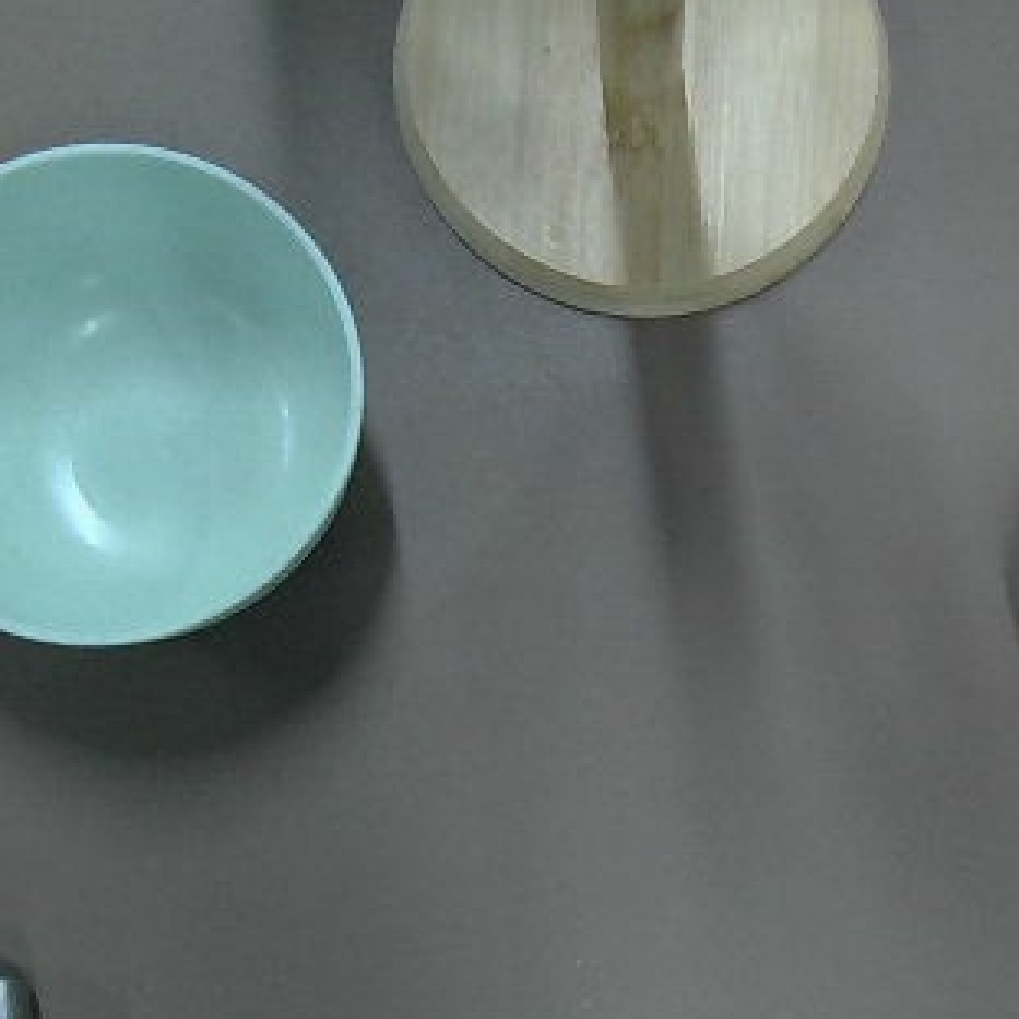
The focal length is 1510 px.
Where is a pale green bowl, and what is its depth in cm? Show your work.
Position in the image: (103, 371)
Opposite edges: (101, 145), (101, 643)
Size in pixels = 643 - 145 = 498 px
True size ≈ 13.3 cm
Depth = focal length × true size / size in pixels = 1510 × 13.3 / 498 = 40.3 cm
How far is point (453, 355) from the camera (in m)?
0.46
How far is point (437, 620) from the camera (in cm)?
44.7
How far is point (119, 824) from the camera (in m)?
0.44
